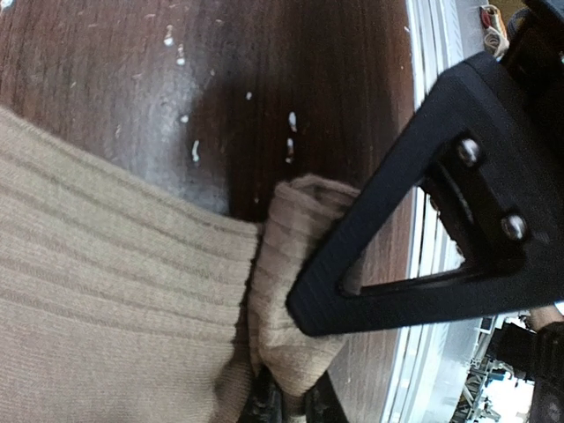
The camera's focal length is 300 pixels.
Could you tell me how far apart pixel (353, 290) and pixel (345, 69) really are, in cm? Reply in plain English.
8.6 cm
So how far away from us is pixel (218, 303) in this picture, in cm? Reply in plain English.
7.6 cm.
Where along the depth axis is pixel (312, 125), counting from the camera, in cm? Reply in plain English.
Pixel (312, 125) sits about 9.8 cm away.
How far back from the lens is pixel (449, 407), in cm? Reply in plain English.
Maybe 49.6 cm.
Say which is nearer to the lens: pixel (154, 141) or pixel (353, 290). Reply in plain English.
Pretty sure it's pixel (154, 141).
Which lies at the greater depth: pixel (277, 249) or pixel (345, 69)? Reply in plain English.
That's pixel (345, 69).
